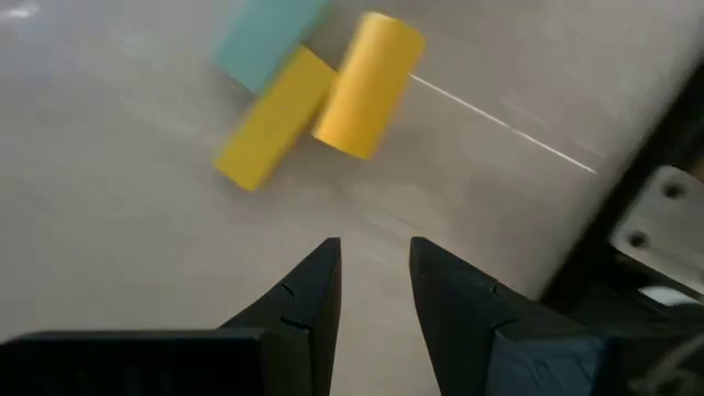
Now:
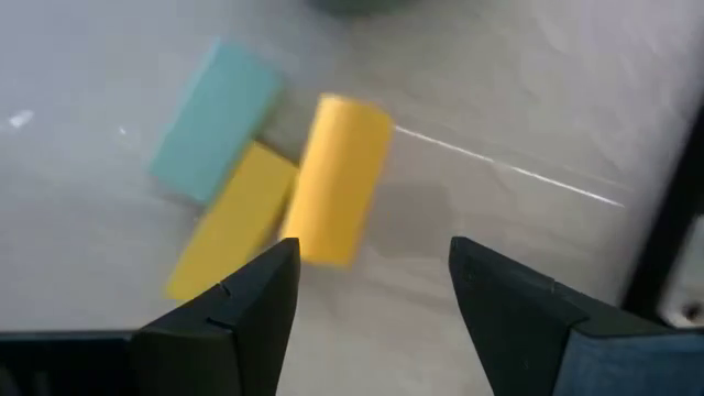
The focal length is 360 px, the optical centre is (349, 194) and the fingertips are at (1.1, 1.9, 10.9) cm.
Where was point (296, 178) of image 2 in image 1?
[334, 81]
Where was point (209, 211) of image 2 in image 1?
[258, 102]
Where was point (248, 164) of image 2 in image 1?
[296, 64]
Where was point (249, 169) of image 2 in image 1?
[296, 68]
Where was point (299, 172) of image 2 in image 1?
[339, 75]
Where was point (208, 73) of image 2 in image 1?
out of view
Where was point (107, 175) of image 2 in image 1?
[174, 57]
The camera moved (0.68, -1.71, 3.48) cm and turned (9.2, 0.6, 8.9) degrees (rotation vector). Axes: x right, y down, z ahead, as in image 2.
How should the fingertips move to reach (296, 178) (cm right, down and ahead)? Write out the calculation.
Match in image 1: (334, 81)
Lens distortion: small
With the camera's turn undone = (334, 81) rotated by (-9.2, -0.6, -8.9) degrees = (319, 145)
Disparity in y = 145 - 178 = -33 px
Pixels from centre = 145 - 194 = -49 px
Depth = (focal length × move down - pixels from centre × move ahead) / disparity = (360 × (-1.71) - (-49) × 3.48) / (-33) = (-615.6 - (-170.52)) / (-33) = -445.08 / (-33) = 13.5 cm
Right of the camera = (x - centre x) × depth / focal length = (296 - 349) × 13.5 / 360 = -2.0 cm
Down from the camera = (y - centre y) × depth / focal length = (178 - 194) × 13.5 / 360 = -0.6 cm
Offset = (right, down, depth) - fingertips = (-2.0, -0.6, 13.5) - (1.1, 1.9, 10.9) = (-3.1, -2.5, 2.6) cm
Between the fingers? no
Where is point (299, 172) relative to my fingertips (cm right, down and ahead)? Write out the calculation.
Match in image 1: (339, 75)
Lens distortion: small
With the camera's turn undone = (339, 75) rotated by (-9.2, -0.6, -8.9) degrees = (322, 139)
Disparity in y = 139 - 172 = -33 px
Pixels from centre = 139 - 194 = -55 px
Depth = (focal length × move down - pixels from centre × move ahead) / disparity = (360 × (-1.71) - (-55) × 3.48) / (-33) = (-615.6 - (-191.4)) / (-33) = -424.2 / (-33) = 12.9 cm
Right of the camera = (x - centre x) × depth / focal length = (299 - 349) × 12.9 / 360 = -1.8 cm
Down from the camera = (y - centre y) × depth / focal length = (172 - 194) × 12.9 / 360 = -0.8 cm
Offset = (right, down, depth) - fingertips = (-1.8, -0.8, 12.9) - (1.1, 1.9, 10.9) = (-2.9, -2.7, 2.0) cm
Between the fingers? no
